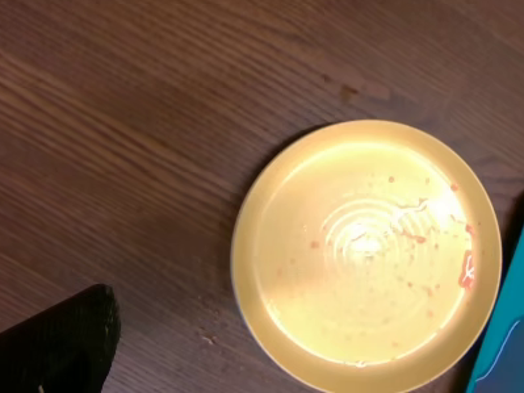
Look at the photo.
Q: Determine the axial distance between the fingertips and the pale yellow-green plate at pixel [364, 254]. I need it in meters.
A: About 0.173m along the axis.
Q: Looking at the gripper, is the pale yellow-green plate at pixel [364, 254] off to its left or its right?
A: For the pale yellow-green plate at pixel [364, 254], it's right.
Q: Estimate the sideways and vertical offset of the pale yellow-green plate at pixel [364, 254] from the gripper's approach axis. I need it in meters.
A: The sideways and vertical offset from the gripper's axis to the pale yellow-green plate at pixel [364, 254] is 0.028m right and 0.123m down.
